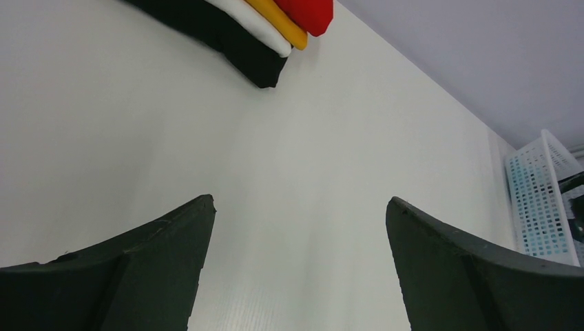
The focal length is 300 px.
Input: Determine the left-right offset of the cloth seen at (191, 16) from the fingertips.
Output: left by 12.2 cm
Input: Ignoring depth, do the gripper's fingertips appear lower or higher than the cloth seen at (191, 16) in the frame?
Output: lower
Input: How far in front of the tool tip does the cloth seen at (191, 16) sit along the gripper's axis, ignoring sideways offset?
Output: 26.9 cm
